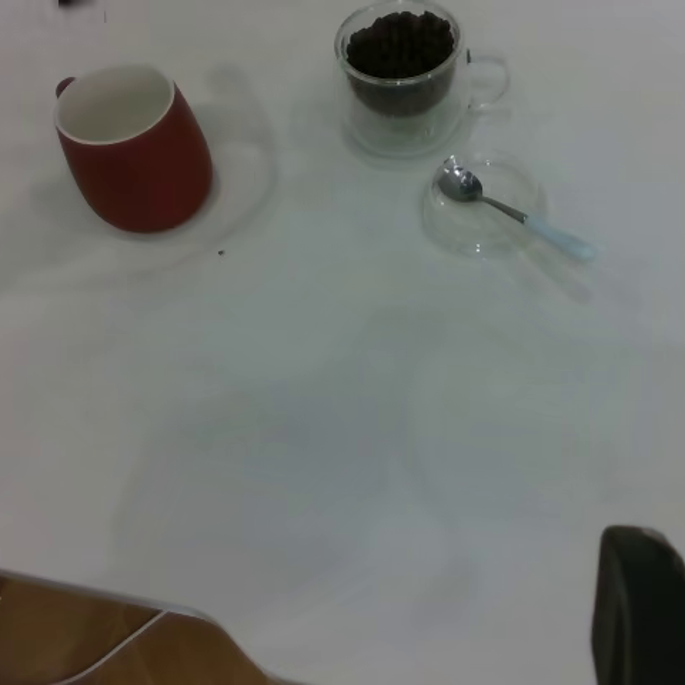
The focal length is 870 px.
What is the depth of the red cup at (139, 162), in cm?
56.0
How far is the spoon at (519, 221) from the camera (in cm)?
60.9
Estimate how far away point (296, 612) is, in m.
0.459
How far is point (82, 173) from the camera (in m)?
0.564
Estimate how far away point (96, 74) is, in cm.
57.6
